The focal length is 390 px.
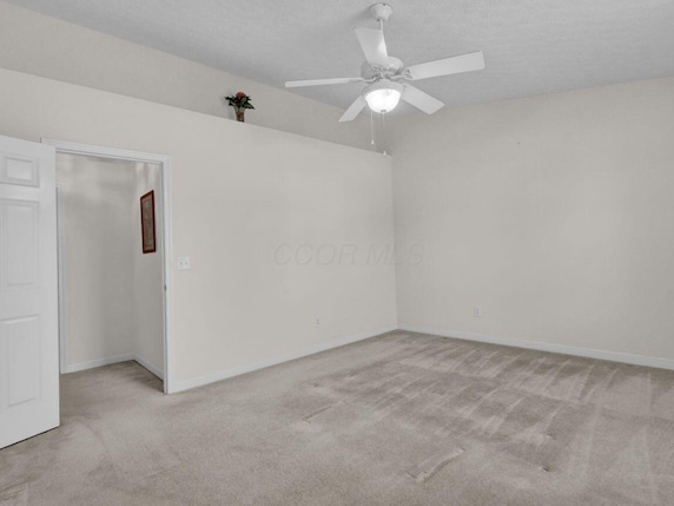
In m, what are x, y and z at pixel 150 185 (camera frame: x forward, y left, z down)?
(4.09, 1.93, -0.69)

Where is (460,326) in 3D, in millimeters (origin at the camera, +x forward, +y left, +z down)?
(5074, -1615, 958)

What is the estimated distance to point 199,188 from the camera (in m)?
3.64

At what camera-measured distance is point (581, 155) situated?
13.6ft

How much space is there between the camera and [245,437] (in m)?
2.59

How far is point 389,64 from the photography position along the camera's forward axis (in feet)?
8.32

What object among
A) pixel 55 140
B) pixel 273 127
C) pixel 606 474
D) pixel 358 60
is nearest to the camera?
pixel 606 474

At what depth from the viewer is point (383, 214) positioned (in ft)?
18.2

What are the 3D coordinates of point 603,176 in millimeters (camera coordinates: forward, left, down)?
(4014, -2796, -802)

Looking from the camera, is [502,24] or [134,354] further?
[134,354]

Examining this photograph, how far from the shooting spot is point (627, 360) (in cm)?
390

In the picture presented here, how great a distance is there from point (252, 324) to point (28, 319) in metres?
1.85

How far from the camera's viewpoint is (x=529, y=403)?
2.96 metres

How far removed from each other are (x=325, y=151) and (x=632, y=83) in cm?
327

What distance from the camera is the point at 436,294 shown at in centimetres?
527

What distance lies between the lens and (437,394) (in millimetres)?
3199

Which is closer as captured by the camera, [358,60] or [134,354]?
[358,60]

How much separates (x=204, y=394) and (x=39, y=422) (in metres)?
1.11

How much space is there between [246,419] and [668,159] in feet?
14.6

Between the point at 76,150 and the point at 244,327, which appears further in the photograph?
the point at 244,327

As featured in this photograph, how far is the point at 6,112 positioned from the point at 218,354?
96.5 inches

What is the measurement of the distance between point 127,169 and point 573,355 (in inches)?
216

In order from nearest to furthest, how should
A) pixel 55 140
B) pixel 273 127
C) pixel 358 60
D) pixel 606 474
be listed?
pixel 606 474 → pixel 55 140 → pixel 358 60 → pixel 273 127
